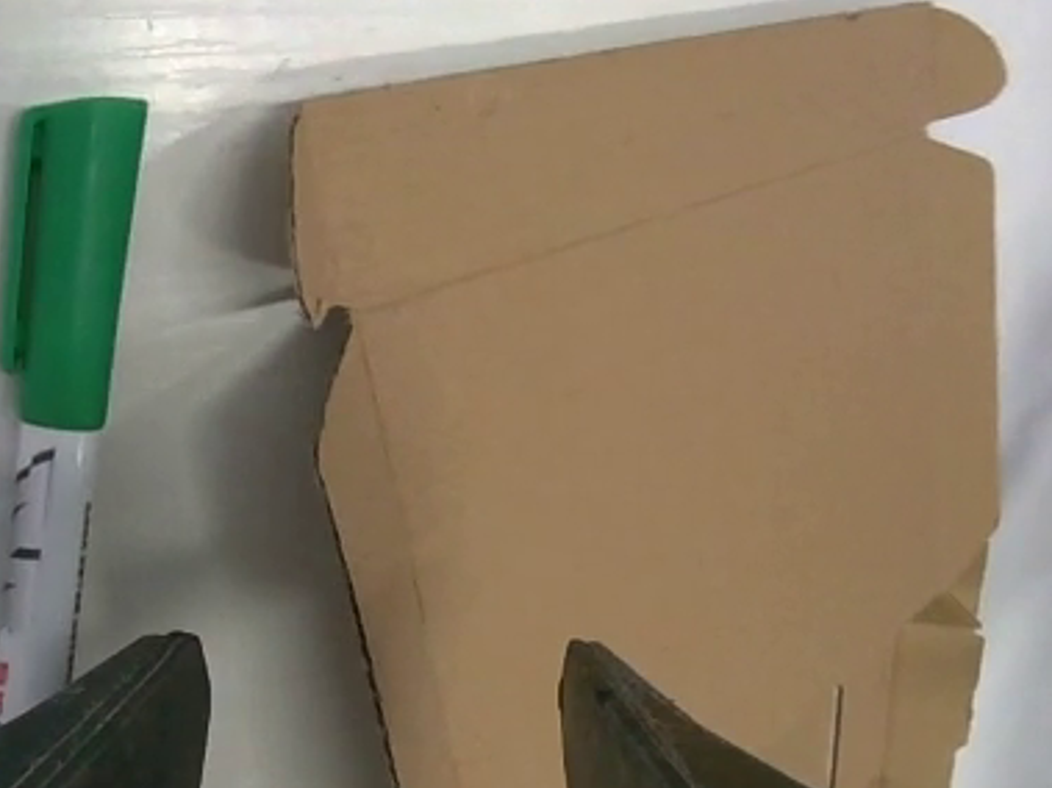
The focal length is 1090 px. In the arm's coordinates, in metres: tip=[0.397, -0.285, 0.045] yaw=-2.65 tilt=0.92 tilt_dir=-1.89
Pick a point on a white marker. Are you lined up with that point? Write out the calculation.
White marker: pixel (65, 412)
Going straight down, the gripper lands at: (231, 585)
Offset right in the picture ≈ -0.030 m
Offset up in the picture ≈ 0.034 m
Picture right, in the arm's axes = (cos(yaw), sin(yaw)) = (cos(-2.65), sin(-2.65)) = (-0.882, -0.472)
Picture up, in the arm's axes = (-sin(yaw), cos(yaw)) = (0.472, -0.882)
Move = offset right * picture right + offset up * picture up = -0.030 * (-0.882, -0.472) + 0.034 * (0.472, -0.882) = (0.043, -0.016) m
Target = tip + move = (0.397, -0.285) + (0.043, -0.016) = (0.440, -0.301) m
Distance to move = sqrt(0.043^2 + (-0.016)^2) = 0.046 m
Lined up (within 0.02 m)? 0.046 >= 0.02, so no
